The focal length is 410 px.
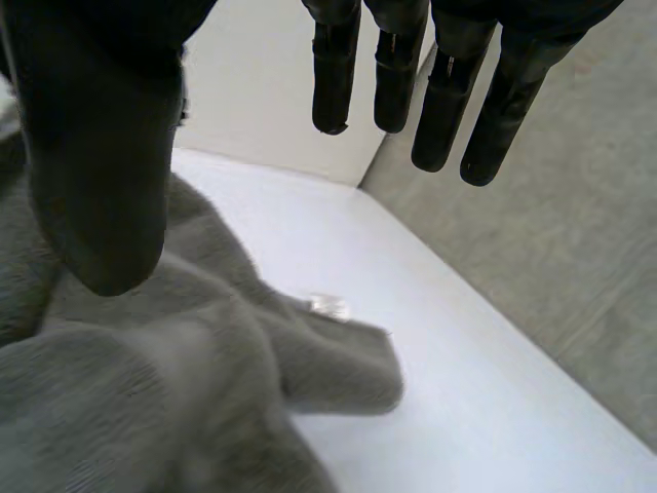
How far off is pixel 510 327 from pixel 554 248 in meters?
0.15

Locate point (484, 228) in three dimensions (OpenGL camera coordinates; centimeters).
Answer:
(30.2, 2.8, -76.6)

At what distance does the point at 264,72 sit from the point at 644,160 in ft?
2.05

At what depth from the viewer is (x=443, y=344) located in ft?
1.85

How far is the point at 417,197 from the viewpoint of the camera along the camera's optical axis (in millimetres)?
893

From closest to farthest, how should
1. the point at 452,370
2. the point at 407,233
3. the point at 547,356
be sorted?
the point at 452,370, the point at 547,356, the point at 407,233

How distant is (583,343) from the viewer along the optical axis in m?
0.62

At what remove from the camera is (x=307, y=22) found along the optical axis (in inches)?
28.07

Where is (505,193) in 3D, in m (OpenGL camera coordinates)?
(0.331, 0.091, -0.738)

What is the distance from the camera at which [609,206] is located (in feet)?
2.00

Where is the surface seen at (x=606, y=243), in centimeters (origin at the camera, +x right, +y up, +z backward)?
(42.8, -0.1, -61.0)

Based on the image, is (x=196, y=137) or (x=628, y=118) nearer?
(x=628, y=118)

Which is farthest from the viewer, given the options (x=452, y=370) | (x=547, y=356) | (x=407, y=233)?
(x=407, y=233)

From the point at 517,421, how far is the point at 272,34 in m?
0.70

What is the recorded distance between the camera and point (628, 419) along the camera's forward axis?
0.57 meters

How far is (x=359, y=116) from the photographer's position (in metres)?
0.90

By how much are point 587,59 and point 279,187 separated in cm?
56.7

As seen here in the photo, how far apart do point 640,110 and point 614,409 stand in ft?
1.44

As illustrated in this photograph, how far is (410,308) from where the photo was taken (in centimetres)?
61.1

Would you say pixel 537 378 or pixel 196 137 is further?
pixel 196 137

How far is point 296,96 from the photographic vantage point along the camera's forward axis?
792mm

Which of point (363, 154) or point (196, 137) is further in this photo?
point (363, 154)

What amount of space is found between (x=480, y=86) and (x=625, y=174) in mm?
311
